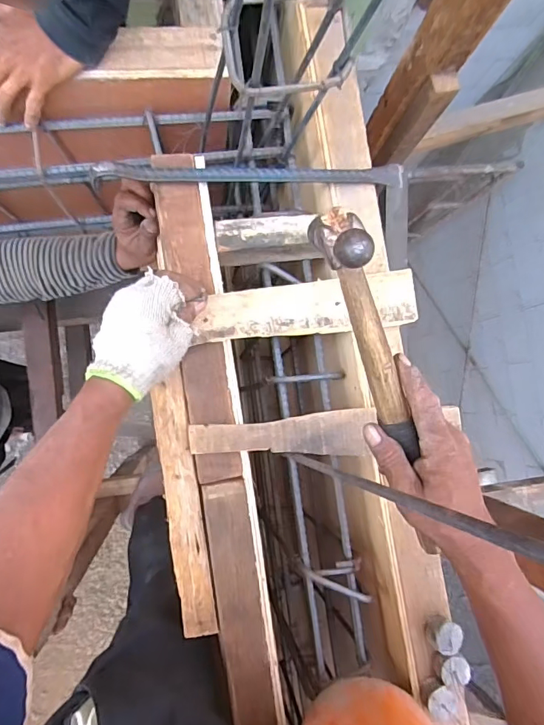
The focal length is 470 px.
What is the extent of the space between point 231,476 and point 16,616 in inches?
10.06

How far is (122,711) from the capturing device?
0.425 m

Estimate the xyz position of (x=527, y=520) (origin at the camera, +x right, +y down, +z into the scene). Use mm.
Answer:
(343, 212, 629)

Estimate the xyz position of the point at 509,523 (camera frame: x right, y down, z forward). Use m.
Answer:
(0.330, 0.223, 0.648)

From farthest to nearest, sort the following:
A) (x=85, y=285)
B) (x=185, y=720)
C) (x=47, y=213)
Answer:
(x=47, y=213) → (x=85, y=285) → (x=185, y=720)

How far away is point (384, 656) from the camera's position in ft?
2.076

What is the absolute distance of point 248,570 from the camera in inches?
20.84

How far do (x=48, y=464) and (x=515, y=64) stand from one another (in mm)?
2611

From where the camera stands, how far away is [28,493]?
1.166 feet

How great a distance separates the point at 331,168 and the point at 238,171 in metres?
0.125

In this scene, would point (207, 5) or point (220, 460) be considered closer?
point (220, 460)

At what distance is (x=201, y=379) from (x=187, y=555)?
19.8 cm

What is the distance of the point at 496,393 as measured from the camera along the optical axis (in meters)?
2.690

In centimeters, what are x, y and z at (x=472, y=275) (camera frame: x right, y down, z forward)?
(114.2, -49.7, 266.9)

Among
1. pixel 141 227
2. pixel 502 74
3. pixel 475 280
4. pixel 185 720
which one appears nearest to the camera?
pixel 185 720

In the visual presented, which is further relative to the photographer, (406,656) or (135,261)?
(135,261)

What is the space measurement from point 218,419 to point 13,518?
24.0 cm

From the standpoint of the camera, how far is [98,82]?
56.8cm

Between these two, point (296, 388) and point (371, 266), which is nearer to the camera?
point (371, 266)

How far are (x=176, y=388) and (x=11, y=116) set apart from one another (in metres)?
0.384

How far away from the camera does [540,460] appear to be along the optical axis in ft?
8.122

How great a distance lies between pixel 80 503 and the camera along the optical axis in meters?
0.378

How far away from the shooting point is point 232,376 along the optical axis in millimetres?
550
